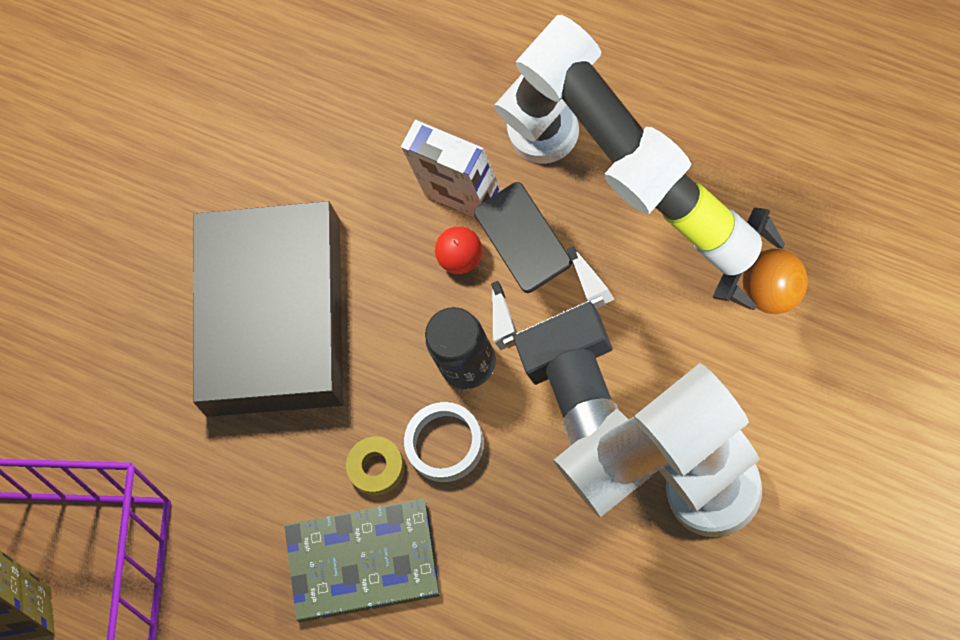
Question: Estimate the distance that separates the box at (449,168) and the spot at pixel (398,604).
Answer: 1.8 feet

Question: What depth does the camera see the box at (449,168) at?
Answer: 11.1 feet

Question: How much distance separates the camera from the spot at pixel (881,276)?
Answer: 11.2 feet

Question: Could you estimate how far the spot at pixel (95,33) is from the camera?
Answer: 12.2 feet

